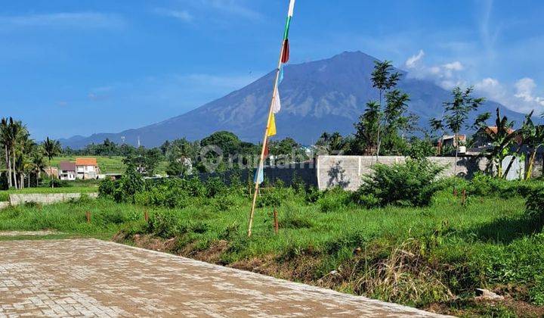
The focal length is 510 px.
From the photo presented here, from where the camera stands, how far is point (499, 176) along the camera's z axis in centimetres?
2581

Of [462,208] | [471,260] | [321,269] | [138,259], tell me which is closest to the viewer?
[471,260]

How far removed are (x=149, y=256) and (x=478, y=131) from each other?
2408cm

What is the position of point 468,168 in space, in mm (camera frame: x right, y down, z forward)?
(9934, 477, 25688)

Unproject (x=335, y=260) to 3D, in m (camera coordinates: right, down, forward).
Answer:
(1.01, 1.63, 8.14)

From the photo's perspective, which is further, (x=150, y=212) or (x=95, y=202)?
(x=95, y=202)

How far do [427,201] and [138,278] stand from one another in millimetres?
10866

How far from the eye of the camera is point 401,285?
6.99 m

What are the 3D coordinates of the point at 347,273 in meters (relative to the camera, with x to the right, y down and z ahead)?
(1.15, 1.74, 7.73)

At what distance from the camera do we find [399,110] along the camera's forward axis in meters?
31.9

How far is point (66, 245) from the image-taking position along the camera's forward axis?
13.3 m

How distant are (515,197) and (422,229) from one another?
35.2 ft

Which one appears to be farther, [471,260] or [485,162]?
[485,162]

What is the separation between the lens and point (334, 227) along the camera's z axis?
461 inches

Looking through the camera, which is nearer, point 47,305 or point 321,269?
point 47,305

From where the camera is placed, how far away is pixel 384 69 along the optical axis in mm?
29078

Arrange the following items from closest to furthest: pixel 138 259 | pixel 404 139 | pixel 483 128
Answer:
pixel 138 259
pixel 483 128
pixel 404 139

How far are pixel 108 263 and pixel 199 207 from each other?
378 inches

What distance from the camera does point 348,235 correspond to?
28.3ft

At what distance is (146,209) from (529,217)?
13.8 meters

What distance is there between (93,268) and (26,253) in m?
3.43

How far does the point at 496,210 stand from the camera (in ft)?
44.5

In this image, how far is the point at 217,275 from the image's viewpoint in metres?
8.49
